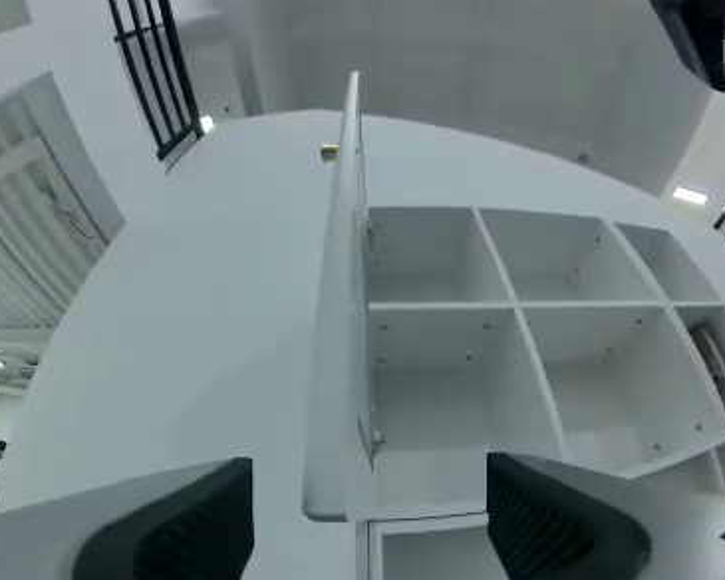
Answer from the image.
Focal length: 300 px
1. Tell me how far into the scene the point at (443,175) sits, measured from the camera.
1.36 m or so.
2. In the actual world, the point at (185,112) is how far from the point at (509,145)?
2.42 m
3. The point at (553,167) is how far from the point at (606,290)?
Close to 1.15 m.
